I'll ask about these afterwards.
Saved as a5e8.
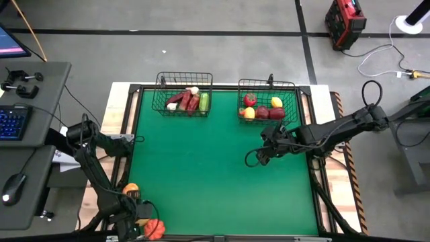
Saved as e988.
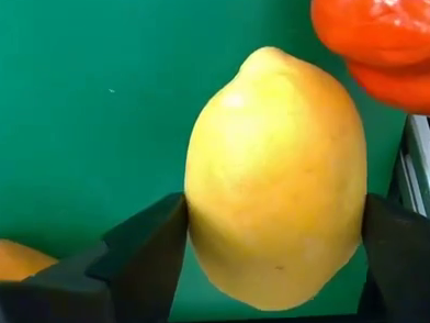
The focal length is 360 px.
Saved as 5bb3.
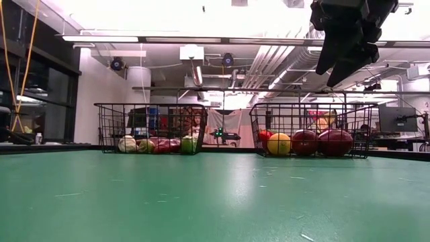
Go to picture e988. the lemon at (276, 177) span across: 50 millimeters
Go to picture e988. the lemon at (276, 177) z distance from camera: 86 millimeters
